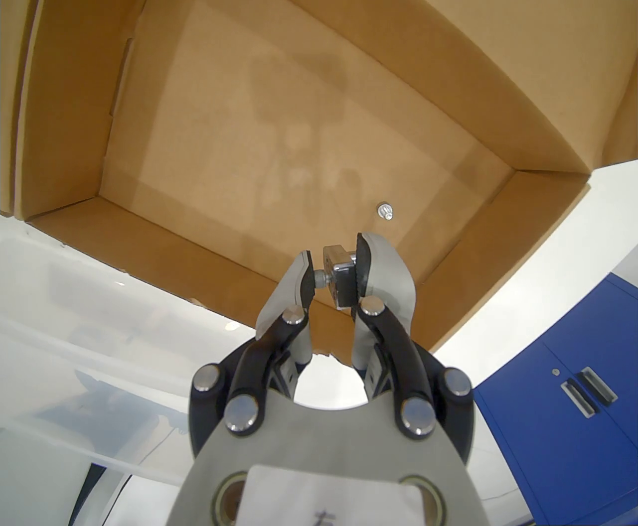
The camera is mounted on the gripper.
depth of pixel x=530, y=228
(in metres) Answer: 0.160
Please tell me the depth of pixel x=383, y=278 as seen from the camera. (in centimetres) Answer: 9.6
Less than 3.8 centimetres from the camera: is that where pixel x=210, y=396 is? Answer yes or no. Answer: No.
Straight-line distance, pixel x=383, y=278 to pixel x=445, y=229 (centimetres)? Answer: 15.3
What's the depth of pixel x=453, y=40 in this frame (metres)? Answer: 0.112
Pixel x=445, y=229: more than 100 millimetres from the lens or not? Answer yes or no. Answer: Yes.
